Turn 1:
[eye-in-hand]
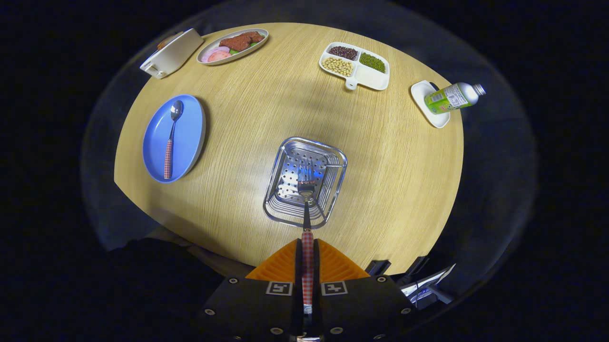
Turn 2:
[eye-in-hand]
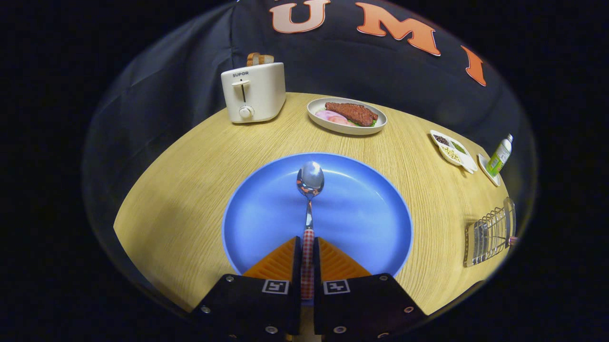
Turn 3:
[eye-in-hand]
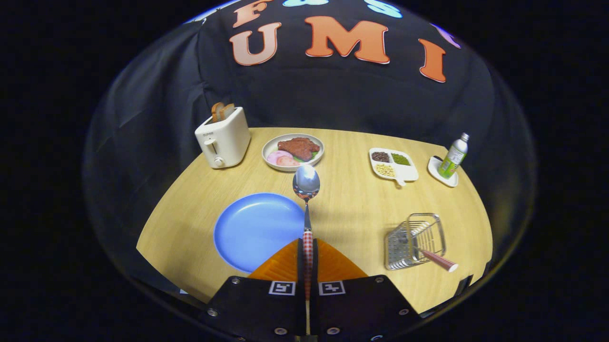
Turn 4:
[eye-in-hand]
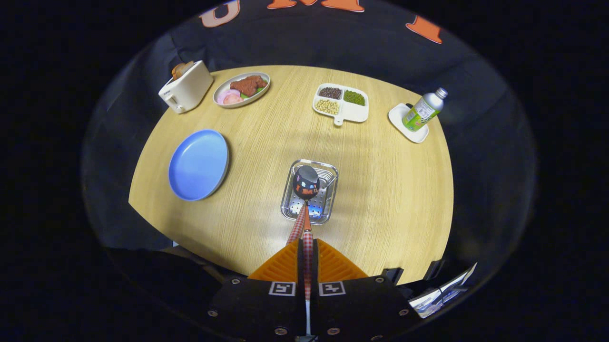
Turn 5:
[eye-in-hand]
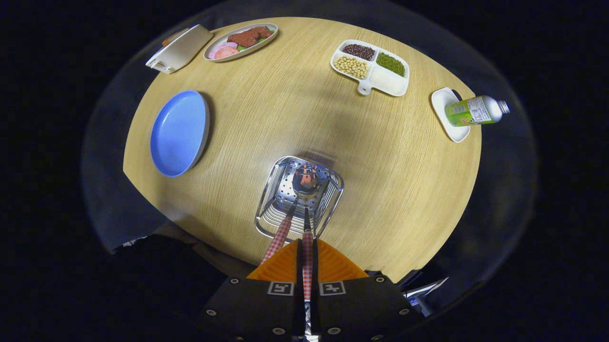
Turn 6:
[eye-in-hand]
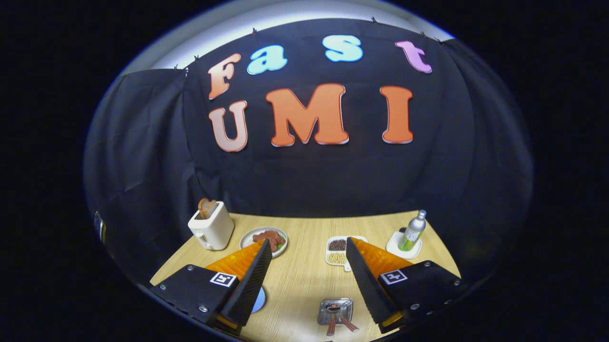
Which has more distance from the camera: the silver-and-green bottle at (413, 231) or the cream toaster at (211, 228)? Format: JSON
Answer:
{"result": "cream toaster"}
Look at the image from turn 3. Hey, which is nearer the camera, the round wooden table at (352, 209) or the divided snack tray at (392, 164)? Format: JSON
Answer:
{"result": "round wooden table"}
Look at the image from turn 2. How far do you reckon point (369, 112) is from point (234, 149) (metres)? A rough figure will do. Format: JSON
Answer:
{"result_m": 0.35}
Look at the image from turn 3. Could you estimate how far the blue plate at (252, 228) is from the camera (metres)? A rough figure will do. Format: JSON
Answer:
{"result_m": 0.30}
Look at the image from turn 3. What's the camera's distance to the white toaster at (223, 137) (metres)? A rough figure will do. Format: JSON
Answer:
{"result_m": 0.39}
